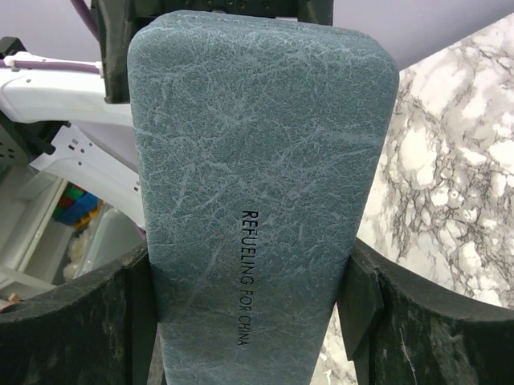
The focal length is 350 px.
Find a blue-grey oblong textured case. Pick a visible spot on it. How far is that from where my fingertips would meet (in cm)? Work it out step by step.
Where the fingertips would meet: at (251, 237), depth: about 14.9 cm
Blue-grey oblong textured case: at (263, 92), depth: about 8.2 cm
Ahead = object depth - fingertip depth = 8.2 - 14.9 = -6.7 cm
Right of the fingertips: about 0.6 cm
Down from the fingertips: about -4.2 cm
Distance = sqrt(ahead^2 + right^2 + down^2) = sqrt((-6.7)^2 + 0.6^2 + (-4.2)^2) = 7.9 cm
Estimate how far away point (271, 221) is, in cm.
10.2
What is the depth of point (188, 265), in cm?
11.3
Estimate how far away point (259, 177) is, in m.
0.095
